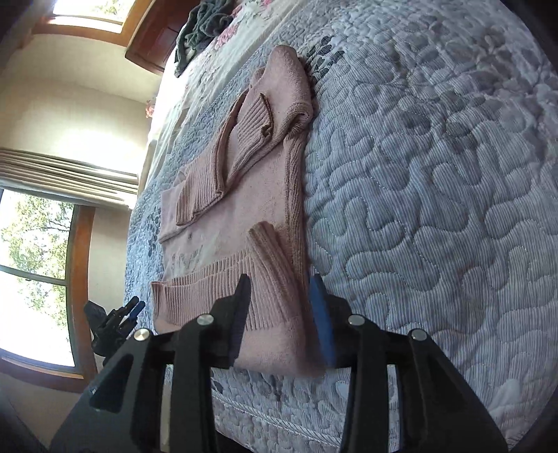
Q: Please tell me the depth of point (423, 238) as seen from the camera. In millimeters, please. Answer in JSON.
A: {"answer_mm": 110}
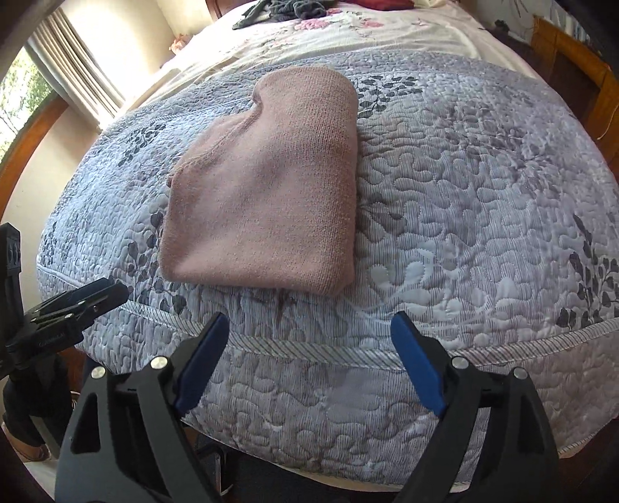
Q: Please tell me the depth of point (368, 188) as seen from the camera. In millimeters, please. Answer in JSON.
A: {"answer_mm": 231}
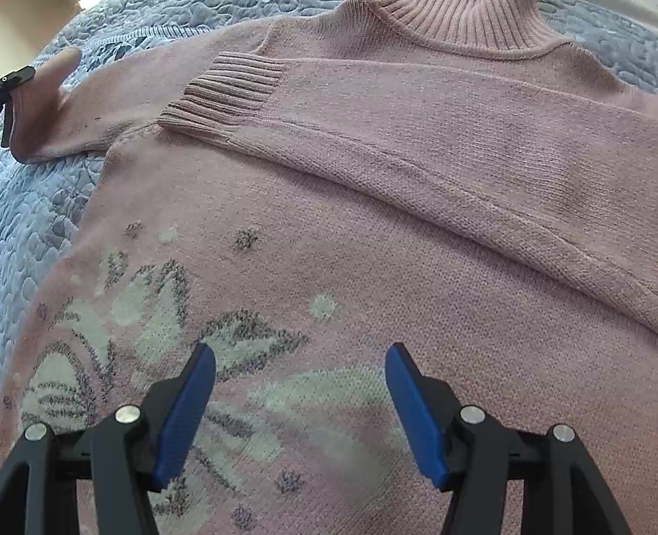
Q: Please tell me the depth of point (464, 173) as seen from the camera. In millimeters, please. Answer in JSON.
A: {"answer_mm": 163}
